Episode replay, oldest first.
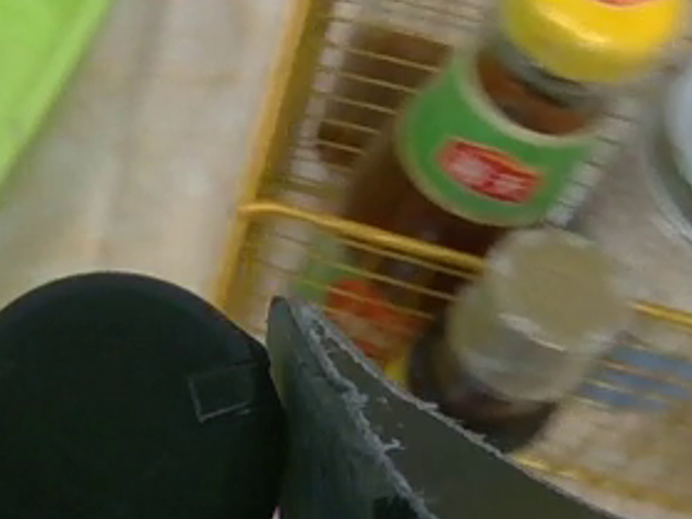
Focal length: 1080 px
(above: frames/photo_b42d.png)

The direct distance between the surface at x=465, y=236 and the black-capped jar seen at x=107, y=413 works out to 16 cm.
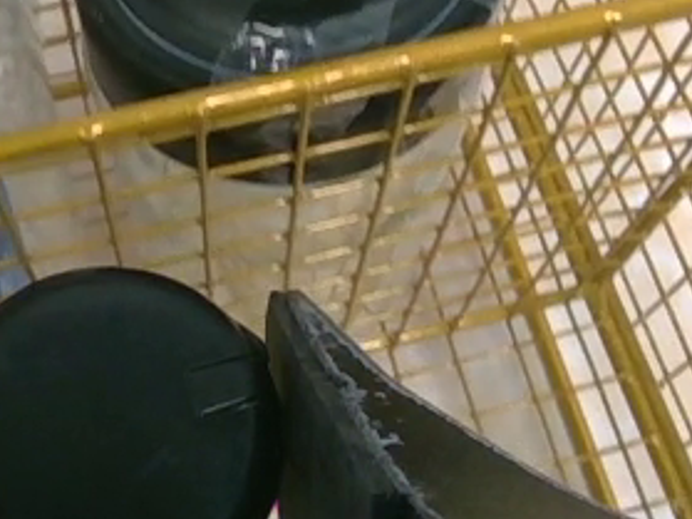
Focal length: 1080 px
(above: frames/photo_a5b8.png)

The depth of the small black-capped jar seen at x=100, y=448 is 12 cm.
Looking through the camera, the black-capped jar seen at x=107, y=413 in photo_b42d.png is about 12 cm away.
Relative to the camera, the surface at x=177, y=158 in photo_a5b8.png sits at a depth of 14 cm.
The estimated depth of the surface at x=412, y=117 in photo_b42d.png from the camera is 26 cm.
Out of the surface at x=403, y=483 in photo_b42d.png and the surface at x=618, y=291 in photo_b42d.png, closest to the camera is the surface at x=403, y=483 in photo_b42d.png.
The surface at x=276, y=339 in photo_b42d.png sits 14 cm from the camera.
